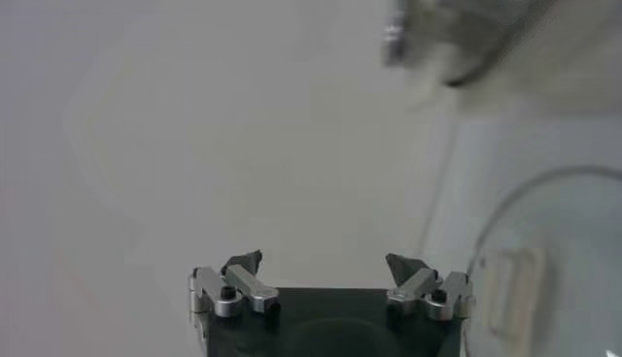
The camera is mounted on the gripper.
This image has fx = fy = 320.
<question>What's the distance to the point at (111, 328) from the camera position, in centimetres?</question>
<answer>68.9 centimetres</answer>
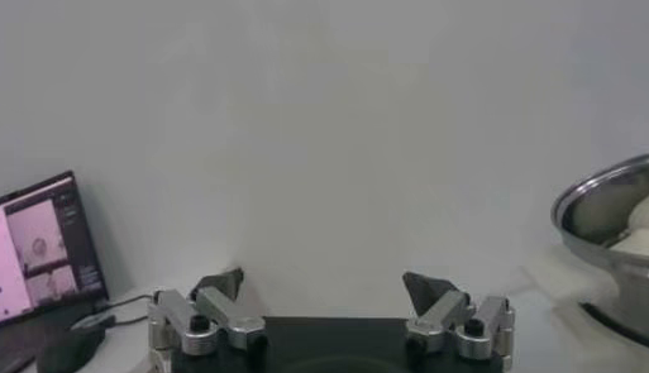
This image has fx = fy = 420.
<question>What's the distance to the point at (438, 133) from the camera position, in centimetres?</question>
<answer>68.0 centimetres</answer>
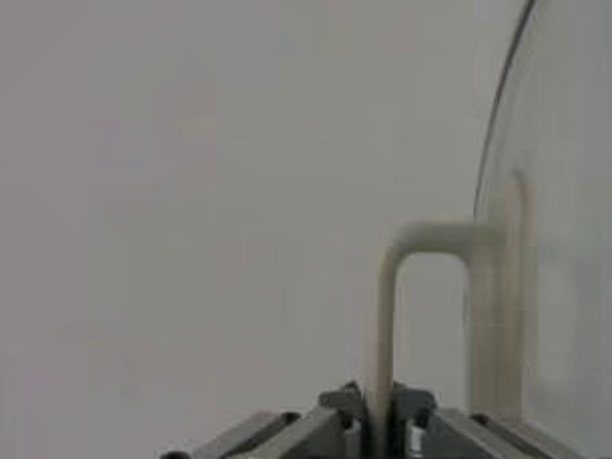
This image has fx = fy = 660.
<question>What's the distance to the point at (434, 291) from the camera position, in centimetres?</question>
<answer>54.8 centimetres</answer>
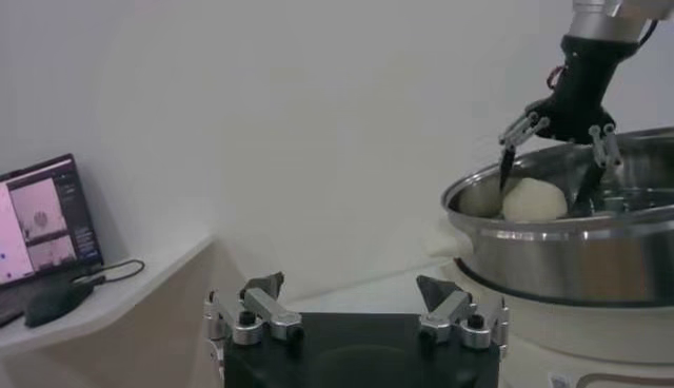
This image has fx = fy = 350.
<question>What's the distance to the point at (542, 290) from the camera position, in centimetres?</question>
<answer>29.8 centimetres</answer>
